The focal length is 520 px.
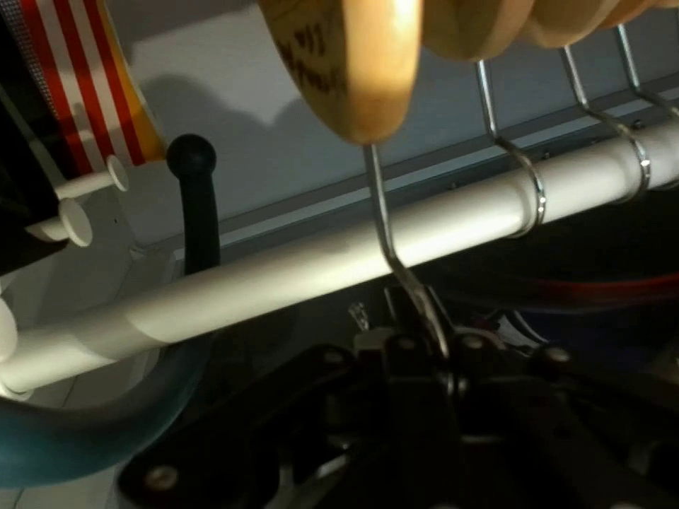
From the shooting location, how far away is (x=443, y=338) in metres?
0.128

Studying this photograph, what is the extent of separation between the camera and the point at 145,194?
0.443 metres

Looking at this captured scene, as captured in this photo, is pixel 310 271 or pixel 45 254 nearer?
pixel 45 254

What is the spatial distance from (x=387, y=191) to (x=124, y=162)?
253mm

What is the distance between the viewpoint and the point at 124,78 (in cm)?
28.0

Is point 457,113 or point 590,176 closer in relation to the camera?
point 590,176

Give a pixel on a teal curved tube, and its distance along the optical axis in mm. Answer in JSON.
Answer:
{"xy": [36, 442], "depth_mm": 107}

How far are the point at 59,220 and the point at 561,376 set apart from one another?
16.3 centimetres

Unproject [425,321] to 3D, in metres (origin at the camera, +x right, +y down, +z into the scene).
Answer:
(0.023, 0.018, 0.138)

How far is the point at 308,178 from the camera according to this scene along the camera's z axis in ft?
1.587

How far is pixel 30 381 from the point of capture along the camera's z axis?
0.682 feet

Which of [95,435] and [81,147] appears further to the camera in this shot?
[81,147]

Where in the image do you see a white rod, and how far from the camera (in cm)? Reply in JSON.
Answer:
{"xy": [283, 279], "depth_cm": 21.1}

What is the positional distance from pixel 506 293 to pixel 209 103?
29.6 centimetres

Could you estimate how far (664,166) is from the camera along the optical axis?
0.206 meters

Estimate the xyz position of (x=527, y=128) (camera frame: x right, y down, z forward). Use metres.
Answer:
(0.167, -0.113, 0.472)

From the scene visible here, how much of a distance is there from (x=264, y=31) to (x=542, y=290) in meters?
0.300

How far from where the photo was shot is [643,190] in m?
0.210

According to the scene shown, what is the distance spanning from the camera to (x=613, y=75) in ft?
1.543

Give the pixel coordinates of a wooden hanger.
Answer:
(378, 81)
